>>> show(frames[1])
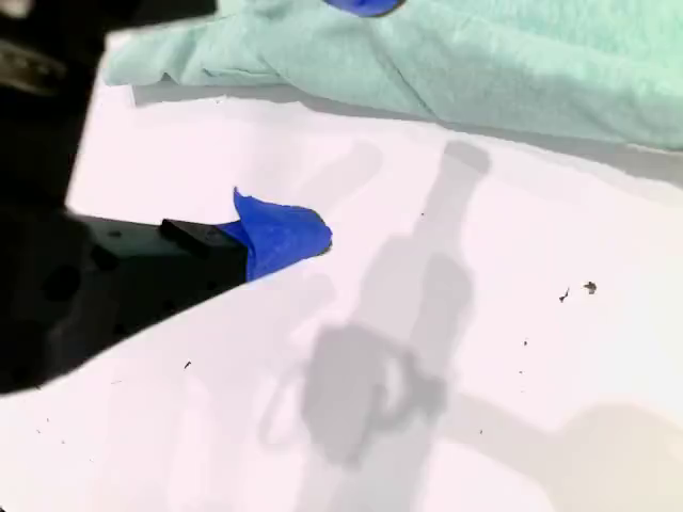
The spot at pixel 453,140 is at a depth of 6.1 inches.
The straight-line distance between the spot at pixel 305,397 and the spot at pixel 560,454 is 3.8 inches.
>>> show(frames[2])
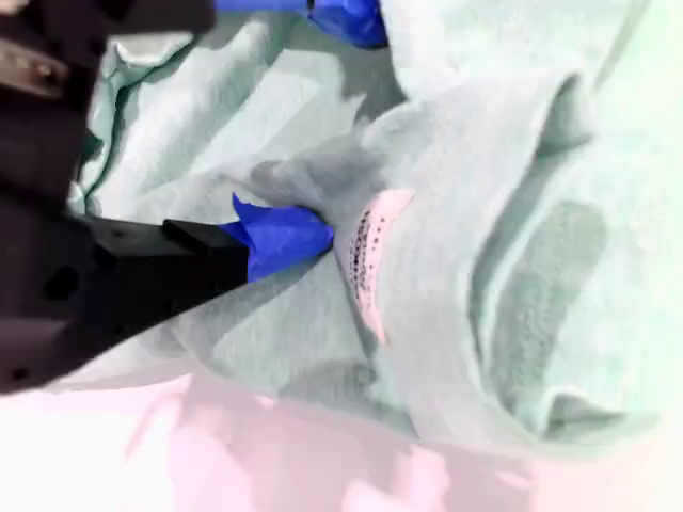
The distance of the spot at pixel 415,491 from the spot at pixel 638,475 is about 1.5 inches.
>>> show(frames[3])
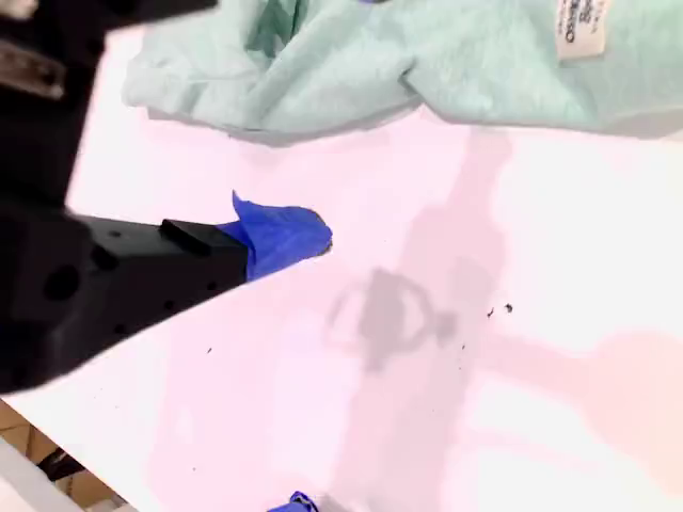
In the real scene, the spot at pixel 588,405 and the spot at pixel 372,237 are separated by 4.1 inches, point to point.
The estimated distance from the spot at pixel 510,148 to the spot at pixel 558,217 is 1.2 inches.
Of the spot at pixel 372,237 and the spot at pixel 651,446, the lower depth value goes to the spot at pixel 651,446.
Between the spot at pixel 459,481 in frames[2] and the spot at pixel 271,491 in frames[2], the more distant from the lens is the spot at pixel 271,491 in frames[2].
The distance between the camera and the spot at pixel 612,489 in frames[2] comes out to 2.6 inches.
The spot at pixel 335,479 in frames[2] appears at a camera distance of 3.7 inches.
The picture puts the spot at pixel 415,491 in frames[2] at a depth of 3.3 inches.
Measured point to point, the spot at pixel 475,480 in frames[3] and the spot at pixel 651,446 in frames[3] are 2.5 inches apart.
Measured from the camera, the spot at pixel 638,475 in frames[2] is 2.5 inches away.
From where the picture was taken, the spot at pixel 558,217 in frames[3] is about 5.5 inches away.
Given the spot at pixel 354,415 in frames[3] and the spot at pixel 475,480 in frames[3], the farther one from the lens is the spot at pixel 354,415 in frames[3].
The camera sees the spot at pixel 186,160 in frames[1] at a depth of 9.6 inches.
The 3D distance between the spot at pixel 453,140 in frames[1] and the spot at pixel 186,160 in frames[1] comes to 6.3 inches.
